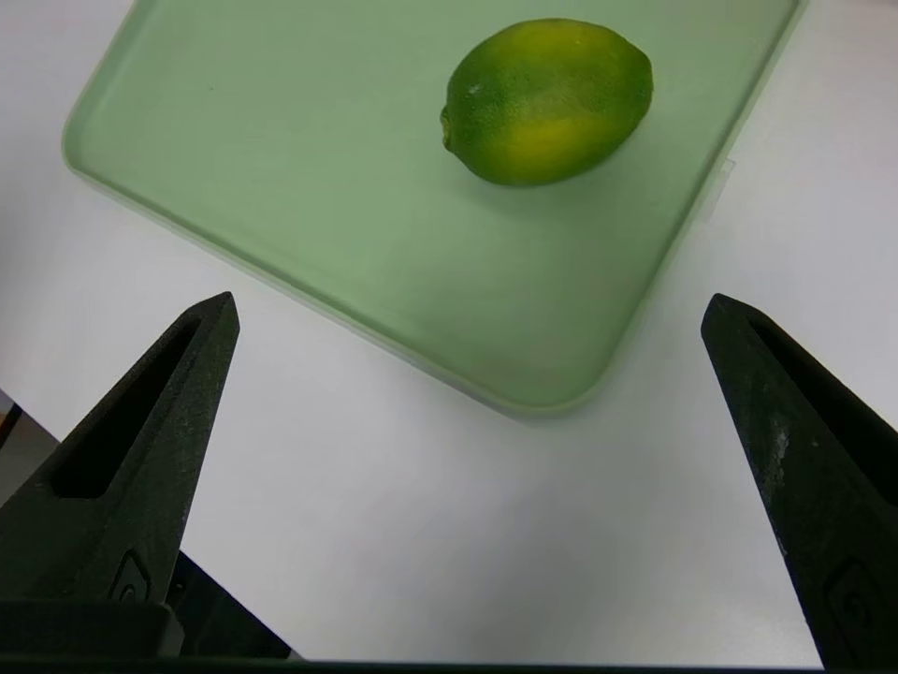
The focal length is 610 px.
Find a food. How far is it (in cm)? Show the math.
Pixel: (549, 85)
Edges: (446, 102), (649, 102)
Size in pixels = 649 - 446 = 203 px
True size ~ 8.0 cm
Distance from the camera = focal length * true size / size in pixels = 610 * 8.0 / 203 = 24.0 cm
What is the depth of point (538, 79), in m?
0.229
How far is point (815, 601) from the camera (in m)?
0.081
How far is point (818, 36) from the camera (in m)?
0.259
